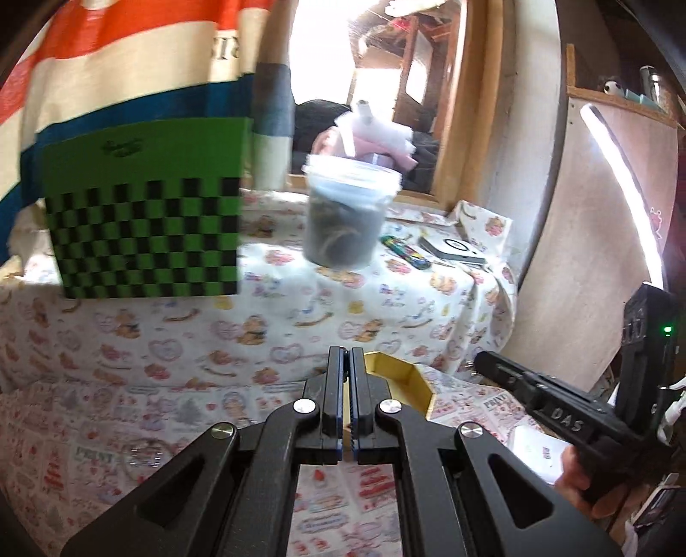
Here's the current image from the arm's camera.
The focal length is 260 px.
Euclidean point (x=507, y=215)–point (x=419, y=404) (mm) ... 335
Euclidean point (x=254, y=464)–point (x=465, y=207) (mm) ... 447
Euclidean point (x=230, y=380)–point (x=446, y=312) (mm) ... 282
